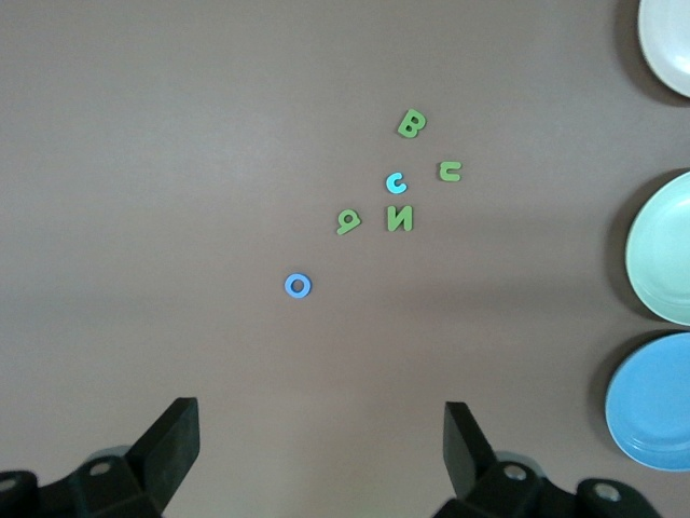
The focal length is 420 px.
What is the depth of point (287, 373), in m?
0.576
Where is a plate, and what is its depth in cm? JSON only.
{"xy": [648, 396], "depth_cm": 55.6}
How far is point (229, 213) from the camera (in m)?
0.537
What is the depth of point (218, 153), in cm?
52.3
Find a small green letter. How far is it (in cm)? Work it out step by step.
Position in the image: (413, 123)
Edge pixels: (406, 137), (418, 112)
Size in pixels = sqrt((418 - 406)^2 + (137 - 112)^2) = 28 px
Physical size: about 3.3 cm
Distance = focal length * physical size / size in pixels = 420 * 3.3 / 28 = 49.5 cm
